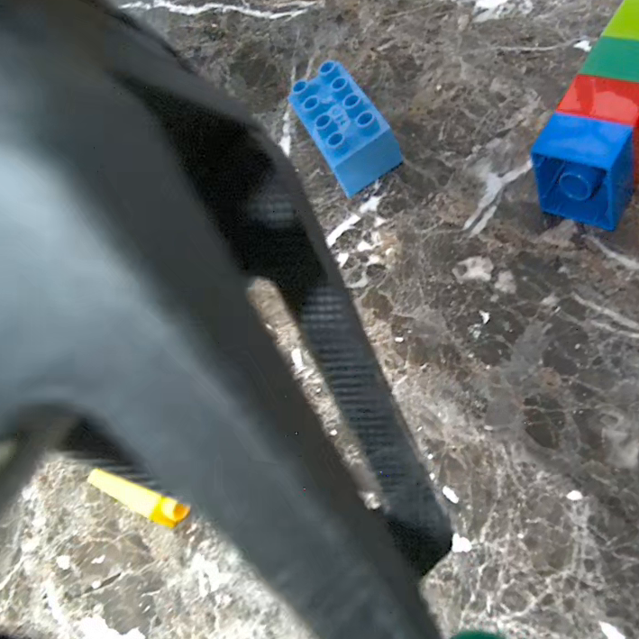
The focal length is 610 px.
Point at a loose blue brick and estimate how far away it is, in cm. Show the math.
Position in the image: (345, 127)
Edges: (315, 144), (375, 106)
Apparent size = sqrt((375 - 315)**2 + (144 - 106)**2) = 71 px
Physical size ~ 3.3 cm
Depth = focal length * physical size / apparent size = 610 * 3.3 / 71 = 28.4 cm
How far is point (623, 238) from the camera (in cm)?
23.4
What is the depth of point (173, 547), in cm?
23.9
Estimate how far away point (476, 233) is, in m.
0.258
